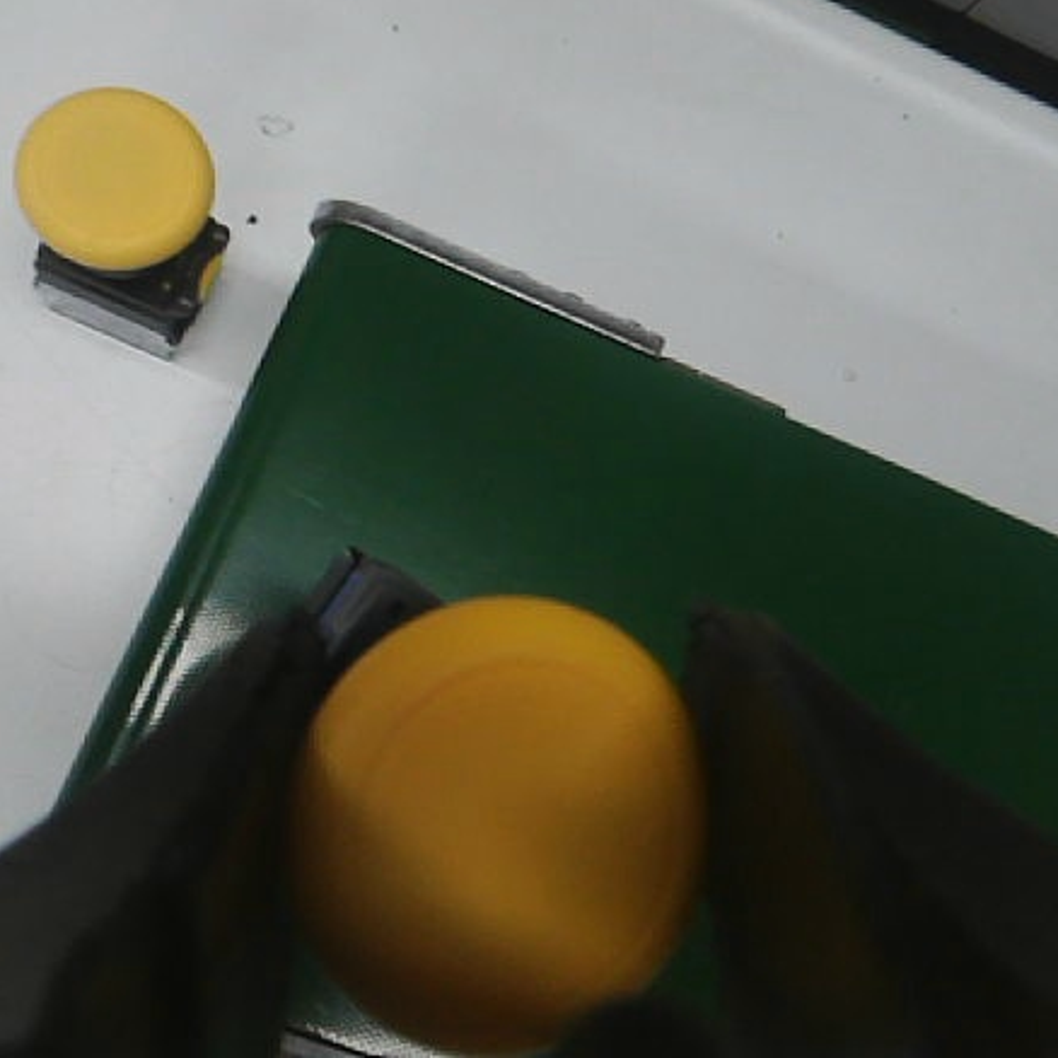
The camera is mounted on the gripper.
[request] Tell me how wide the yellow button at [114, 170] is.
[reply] 3.7 centimetres
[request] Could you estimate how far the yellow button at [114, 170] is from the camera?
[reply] 23.8 centimetres
